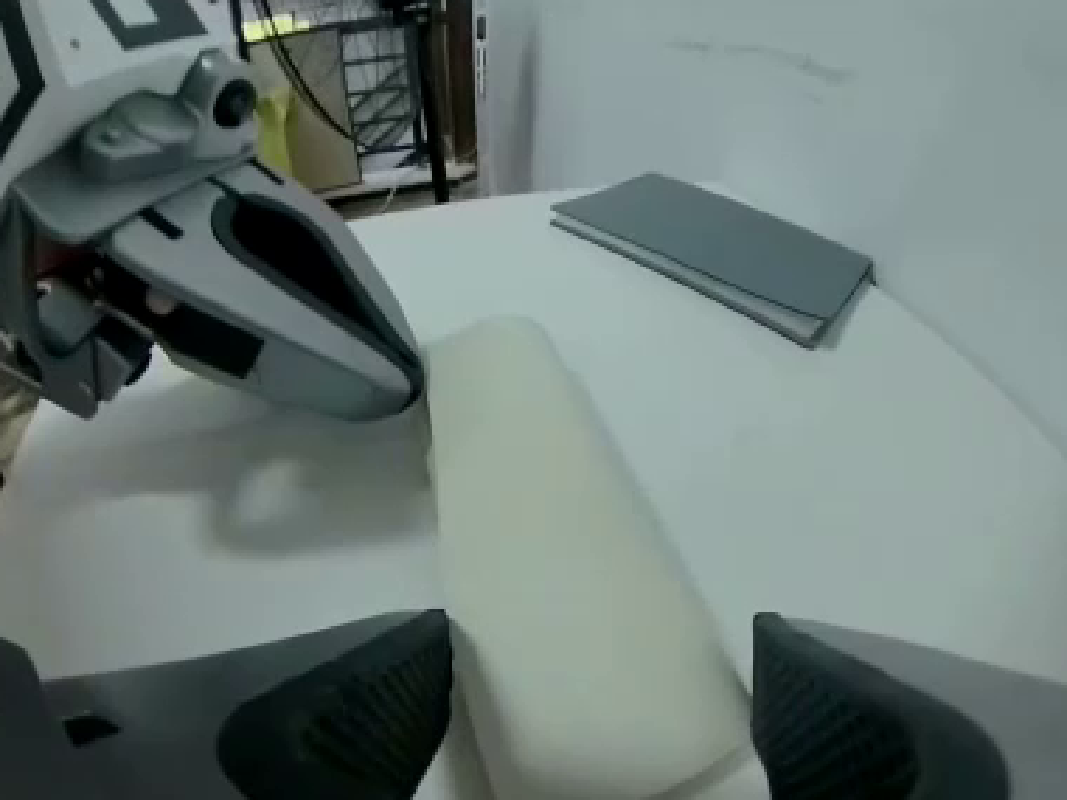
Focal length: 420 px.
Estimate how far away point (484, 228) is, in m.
0.318
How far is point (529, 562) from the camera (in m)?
0.110
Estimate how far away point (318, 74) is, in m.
1.631
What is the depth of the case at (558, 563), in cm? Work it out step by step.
Physical size ≈ 6.5 cm
Endpoints: (449, 602), (661, 528)
Apparent size = √((661 - 449)² + (602 - 528)²) = 225 px
Depth = focal length · physical size / apparent size = 420 · 6.5 / 225 = 12.1 cm
